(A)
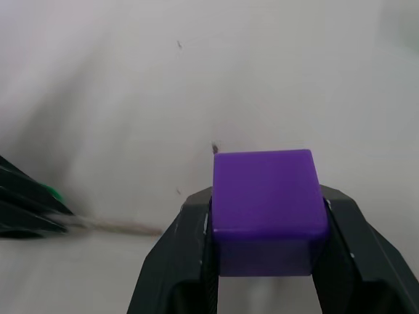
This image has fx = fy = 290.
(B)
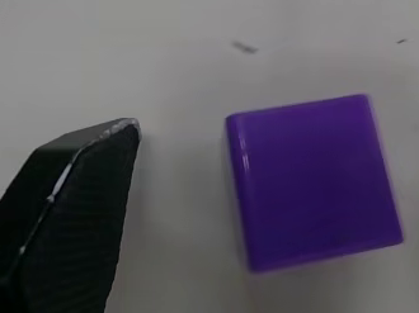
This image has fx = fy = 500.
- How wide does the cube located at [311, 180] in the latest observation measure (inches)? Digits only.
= 1.1
